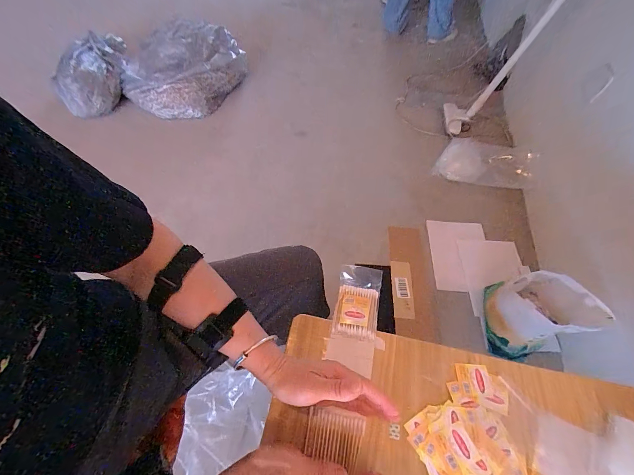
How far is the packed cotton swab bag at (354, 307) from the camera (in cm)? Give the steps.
Edge pixels: (364, 266), (352, 336)
Physical size ≈ 11.4 cm
Apparent size = √((364 − 352)² + (336 − 266)²) = 71 px
Focal length ≈ 280 px
Distance from the camera = focal length × physical size ÷ apparent size = 280 × 11.4 ÷ 71 = 45.0 cm
